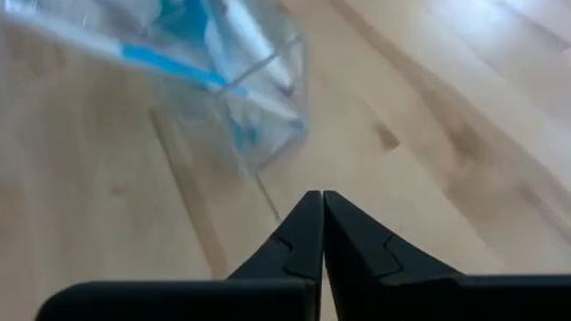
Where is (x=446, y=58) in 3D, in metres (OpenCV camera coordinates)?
(0.113, -0.072, 0.237)

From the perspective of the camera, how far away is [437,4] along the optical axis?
0.263m

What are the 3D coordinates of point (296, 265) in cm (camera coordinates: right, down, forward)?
(0.2, 1.9, 6.3)

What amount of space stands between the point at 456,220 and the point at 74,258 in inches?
8.35

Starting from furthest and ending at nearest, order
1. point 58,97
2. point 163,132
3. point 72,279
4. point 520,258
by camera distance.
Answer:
point 58,97
point 163,132
point 72,279
point 520,258

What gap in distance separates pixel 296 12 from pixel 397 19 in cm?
8.0

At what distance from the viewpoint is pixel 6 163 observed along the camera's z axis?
23.4cm

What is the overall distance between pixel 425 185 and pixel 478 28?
138 mm

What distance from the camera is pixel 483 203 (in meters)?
0.187

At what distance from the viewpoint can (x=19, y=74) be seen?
0.901 ft

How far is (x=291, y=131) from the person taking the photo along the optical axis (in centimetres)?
22.3

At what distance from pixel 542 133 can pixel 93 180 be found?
278 millimetres

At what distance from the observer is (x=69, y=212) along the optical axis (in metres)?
0.212

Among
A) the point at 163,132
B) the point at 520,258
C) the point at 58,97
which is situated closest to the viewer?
the point at 520,258

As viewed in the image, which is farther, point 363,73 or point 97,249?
point 363,73

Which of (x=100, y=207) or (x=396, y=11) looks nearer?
(x=100, y=207)

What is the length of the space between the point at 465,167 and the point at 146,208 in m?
0.188

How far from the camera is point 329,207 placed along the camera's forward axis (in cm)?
9.2

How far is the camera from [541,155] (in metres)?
0.196

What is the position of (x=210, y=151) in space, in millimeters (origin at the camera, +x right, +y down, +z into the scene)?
(-47, -6, 221)

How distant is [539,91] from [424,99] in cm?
7.4

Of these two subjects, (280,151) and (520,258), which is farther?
(280,151)

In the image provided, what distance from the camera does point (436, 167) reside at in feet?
0.656
